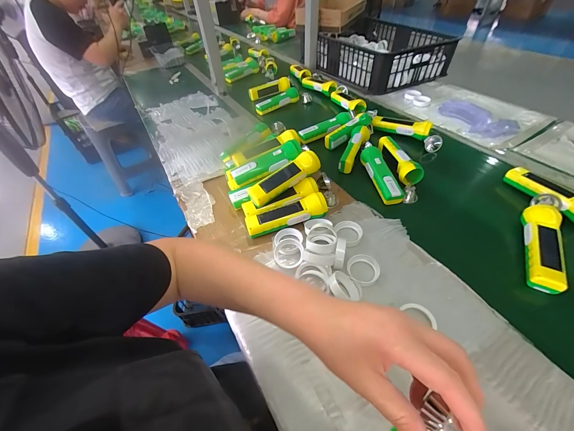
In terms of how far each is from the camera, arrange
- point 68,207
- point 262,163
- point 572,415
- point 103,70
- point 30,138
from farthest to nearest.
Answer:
point 103,70 > point 68,207 > point 30,138 > point 262,163 > point 572,415

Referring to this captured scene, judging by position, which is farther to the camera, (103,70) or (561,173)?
(103,70)

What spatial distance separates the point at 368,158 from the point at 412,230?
8.62 inches

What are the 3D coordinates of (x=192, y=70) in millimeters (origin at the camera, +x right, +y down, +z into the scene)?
(-476, -731, 1277)

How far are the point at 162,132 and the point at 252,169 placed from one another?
1.492 feet

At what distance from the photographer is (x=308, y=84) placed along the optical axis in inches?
40.76

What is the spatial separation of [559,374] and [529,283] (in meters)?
0.14

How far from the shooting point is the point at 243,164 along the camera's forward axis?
0.55m

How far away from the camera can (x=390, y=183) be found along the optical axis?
55.7cm

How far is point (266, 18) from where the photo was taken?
202.9cm

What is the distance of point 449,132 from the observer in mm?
739

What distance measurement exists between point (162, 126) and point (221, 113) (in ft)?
0.67

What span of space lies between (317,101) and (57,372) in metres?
1.06

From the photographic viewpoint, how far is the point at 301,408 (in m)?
0.31

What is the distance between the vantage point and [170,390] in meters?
0.18

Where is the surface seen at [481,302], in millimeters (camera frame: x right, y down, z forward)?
(301, 134, 391)

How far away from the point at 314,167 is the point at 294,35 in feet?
5.03

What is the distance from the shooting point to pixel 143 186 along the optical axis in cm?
176.6

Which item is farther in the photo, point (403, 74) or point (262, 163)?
point (403, 74)

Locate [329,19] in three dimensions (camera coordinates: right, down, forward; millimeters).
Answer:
(171, -783, 1009)

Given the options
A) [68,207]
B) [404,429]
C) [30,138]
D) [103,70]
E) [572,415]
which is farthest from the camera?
[103,70]

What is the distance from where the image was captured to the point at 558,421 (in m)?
0.29

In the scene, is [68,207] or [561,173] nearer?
[561,173]
